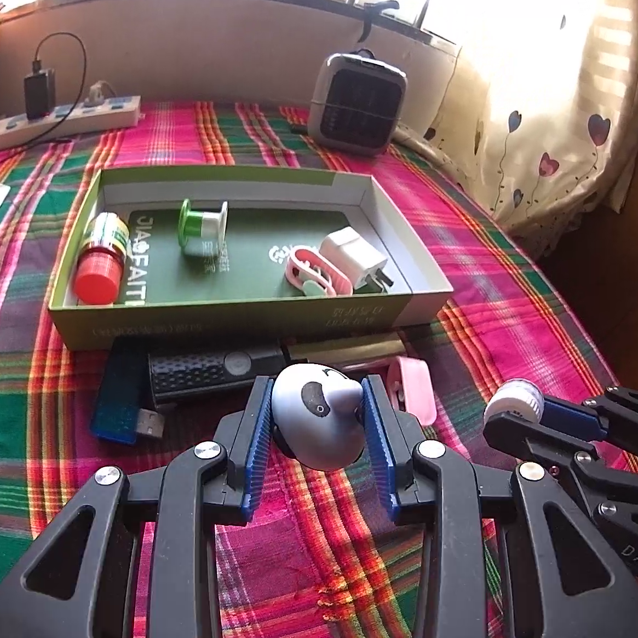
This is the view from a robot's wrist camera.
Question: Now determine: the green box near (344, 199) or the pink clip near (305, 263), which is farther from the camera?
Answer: the green box

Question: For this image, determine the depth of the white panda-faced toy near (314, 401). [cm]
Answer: ~10.8 cm

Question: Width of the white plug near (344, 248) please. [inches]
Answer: ~1.7 in

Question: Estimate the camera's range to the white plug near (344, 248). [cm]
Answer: ~23.4 cm

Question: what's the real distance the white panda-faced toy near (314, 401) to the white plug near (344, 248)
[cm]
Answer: ~14.5 cm

